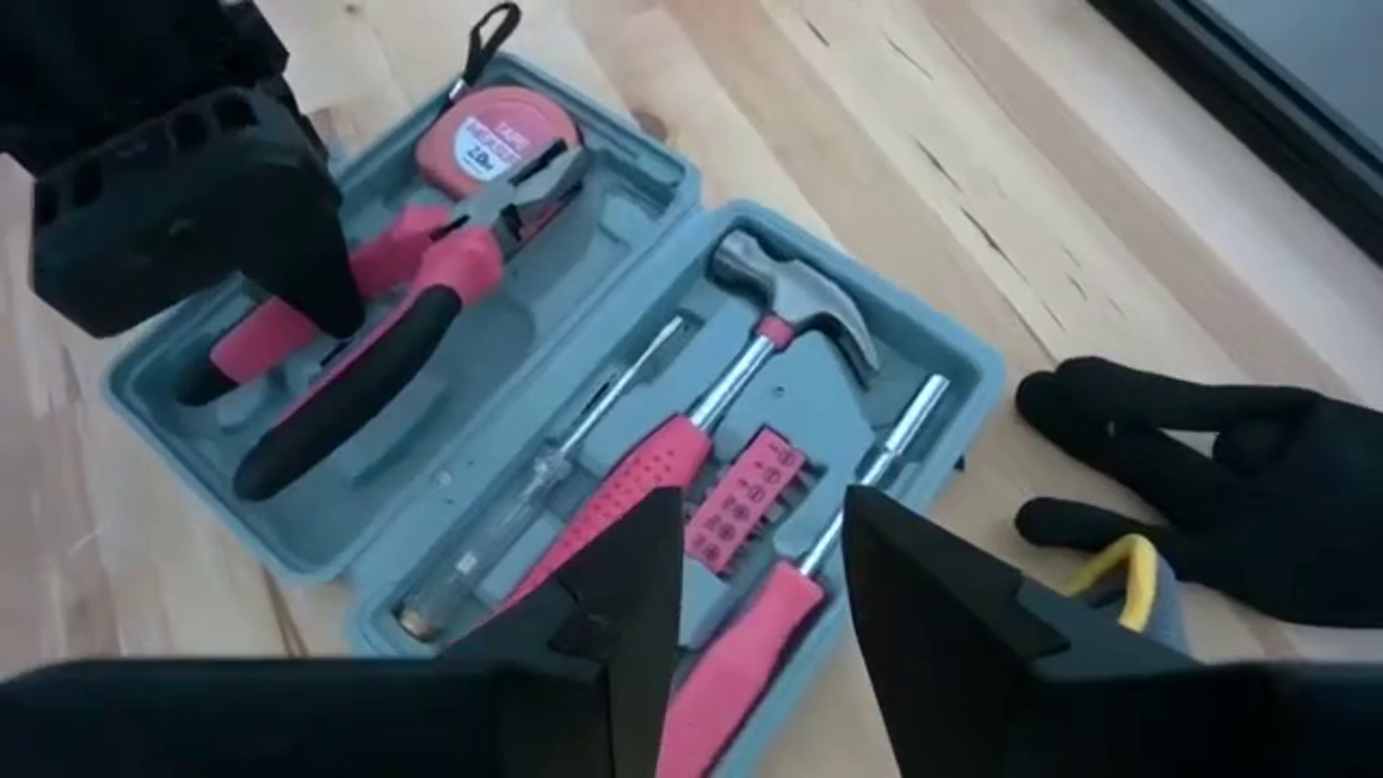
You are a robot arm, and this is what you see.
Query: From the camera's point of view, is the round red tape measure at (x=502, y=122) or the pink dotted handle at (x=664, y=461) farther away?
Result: the round red tape measure
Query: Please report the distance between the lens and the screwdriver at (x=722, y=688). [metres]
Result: roughly 0.205m
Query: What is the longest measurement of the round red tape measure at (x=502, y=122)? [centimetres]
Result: roughly 6.0cm
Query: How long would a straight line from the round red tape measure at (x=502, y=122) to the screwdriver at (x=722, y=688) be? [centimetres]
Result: roughly 22.9cm
